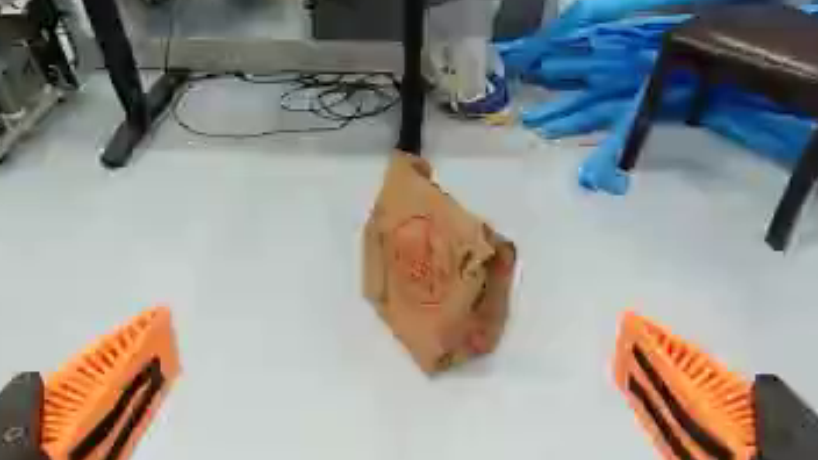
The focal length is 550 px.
| the brown paper bag est. width | 36.6 cm. |
| the brown paper bag distance from viewpoint | 108.9 cm. |
